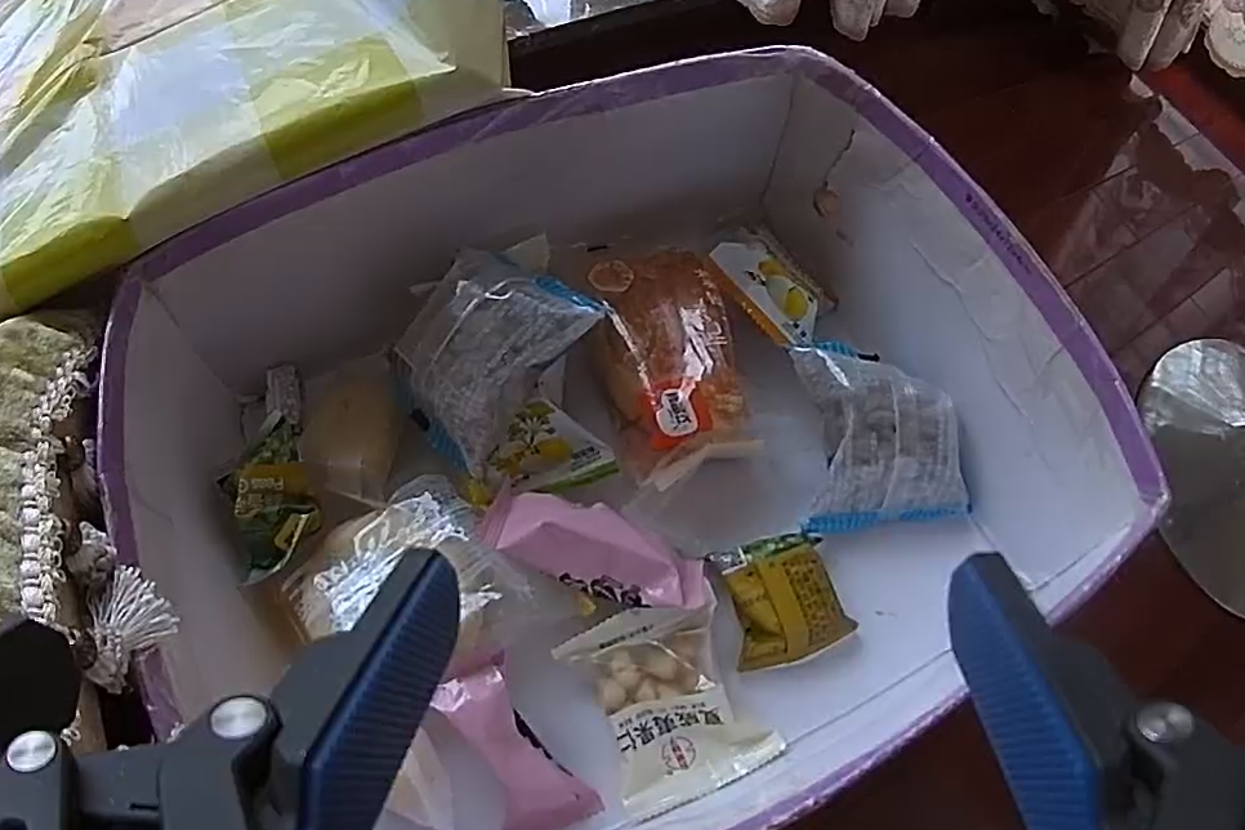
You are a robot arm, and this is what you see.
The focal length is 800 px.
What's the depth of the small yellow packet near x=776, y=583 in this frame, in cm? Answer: 29.1 centimetres
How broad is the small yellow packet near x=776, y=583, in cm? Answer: 3.8 centimetres
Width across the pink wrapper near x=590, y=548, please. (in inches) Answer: 1.2 inches
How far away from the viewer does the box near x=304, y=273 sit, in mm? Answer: 287 millimetres
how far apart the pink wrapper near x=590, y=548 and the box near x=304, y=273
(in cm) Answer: 15.7 centimetres
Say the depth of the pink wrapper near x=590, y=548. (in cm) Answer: 27.1 centimetres
